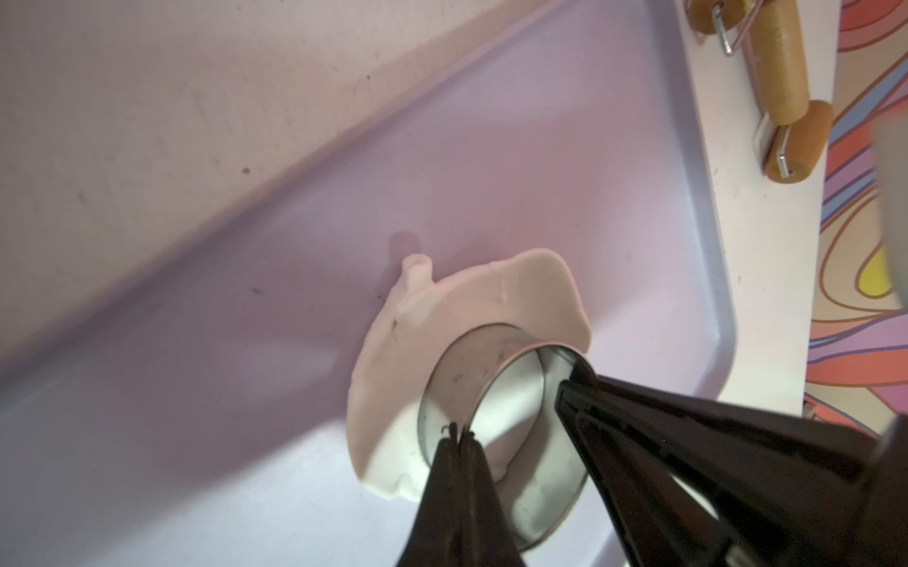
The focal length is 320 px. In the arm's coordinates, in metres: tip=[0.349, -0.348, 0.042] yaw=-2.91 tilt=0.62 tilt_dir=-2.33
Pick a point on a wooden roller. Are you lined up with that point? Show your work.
Wooden roller: at (781, 74)
Going straight down, the gripper lands at: (426, 424)
Gap right in the image ≈ 0.255 m
Gap up in the image ≈ 0.159 m
Image right, in the arm's axes = (cos(yaw), sin(yaw)) = (cos(-2.91), sin(-2.91)) = (-0.973, -0.230)
Image up, in the arm's axes = (-sin(yaw), cos(yaw)) = (0.230, -0.973)
Move = gap right × image right + gap up × image up = 0.255 × (-0.973, -0.230) + 0.159 × (0.230, -0.973) = (-0.212, -0.213) m
Goal = tip + move = (0.349, -0.348) + (-0.212, -0.213) = (0.137, -0.561) m
Length of the move = √((-0.212)² + (-0.213)²) = 0.301 m
Lined up (within 0.02 m)? 0.301 ≥ 0.02, so no
